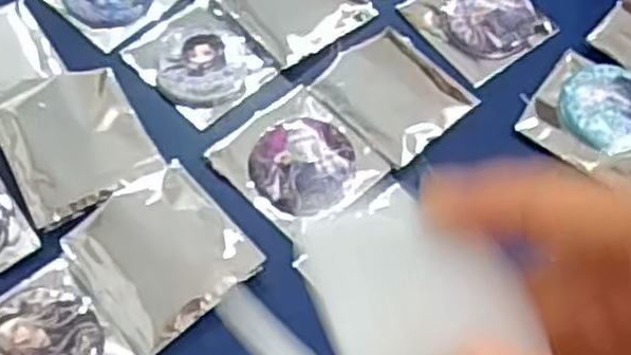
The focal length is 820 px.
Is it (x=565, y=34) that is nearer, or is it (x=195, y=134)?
(x=195, y=134)

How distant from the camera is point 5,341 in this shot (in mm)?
503

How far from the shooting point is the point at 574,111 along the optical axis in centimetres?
62.2

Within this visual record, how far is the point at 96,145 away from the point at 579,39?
1.265 feet

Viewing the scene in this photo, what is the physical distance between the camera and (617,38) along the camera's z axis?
2.199ft

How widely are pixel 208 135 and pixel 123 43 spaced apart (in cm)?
11.4

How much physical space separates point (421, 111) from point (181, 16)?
20.8 cm

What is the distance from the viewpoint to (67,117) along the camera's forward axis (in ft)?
1.90

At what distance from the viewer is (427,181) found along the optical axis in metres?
0.59

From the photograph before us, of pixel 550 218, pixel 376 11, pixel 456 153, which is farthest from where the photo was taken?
pixel 376 11

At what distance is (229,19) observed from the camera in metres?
0.66

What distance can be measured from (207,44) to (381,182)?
6.84 inches

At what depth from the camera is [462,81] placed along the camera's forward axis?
0.64 meters

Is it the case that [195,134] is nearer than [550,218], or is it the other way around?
[550,218]

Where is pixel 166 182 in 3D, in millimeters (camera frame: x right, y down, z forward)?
(-100, 3, 549)

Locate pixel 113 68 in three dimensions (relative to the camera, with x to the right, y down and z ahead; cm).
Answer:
(-15.1, -8.2, 61.1)

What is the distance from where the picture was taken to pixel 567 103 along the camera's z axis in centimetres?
62.7

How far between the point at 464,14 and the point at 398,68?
0.08 meters

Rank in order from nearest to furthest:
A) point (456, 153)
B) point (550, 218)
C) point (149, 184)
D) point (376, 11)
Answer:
point (550, 218)
point (149, 184)
point (456, 153)
point (376, 11)

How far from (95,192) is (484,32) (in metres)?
0.33

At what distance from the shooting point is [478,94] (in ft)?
2.09

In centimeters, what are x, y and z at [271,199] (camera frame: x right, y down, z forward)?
(-3.1, 1.5, 57.0)
